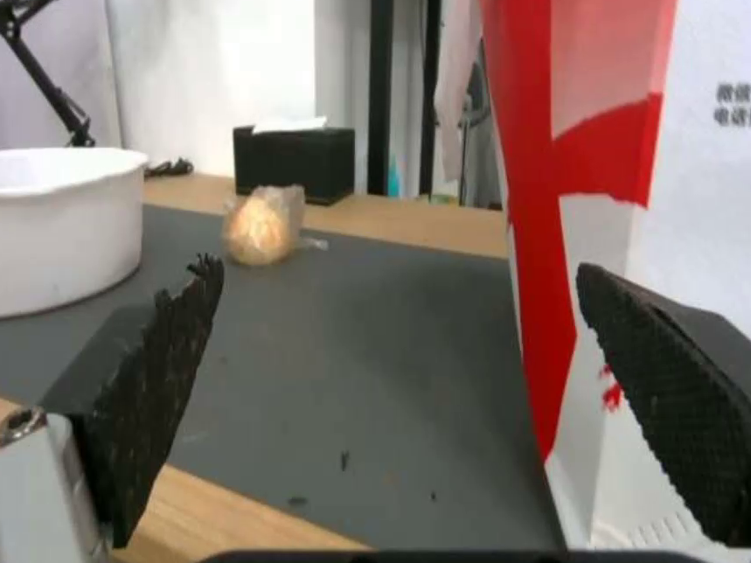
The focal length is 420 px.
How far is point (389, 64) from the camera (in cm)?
93.8
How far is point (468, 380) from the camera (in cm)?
34.3
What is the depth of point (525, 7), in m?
0.214
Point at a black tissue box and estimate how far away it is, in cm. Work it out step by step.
Pixel: (314, 158)
Edges: (234, 164), (353, 167)
Apparent span = √((353 − 234)² + (167 − 164)²) = 119 px
Physical span ≈ 22.5 cm
Depth = focal length × physical span / apparent span = 420 × 22.5 / 119 = 79.4 cm
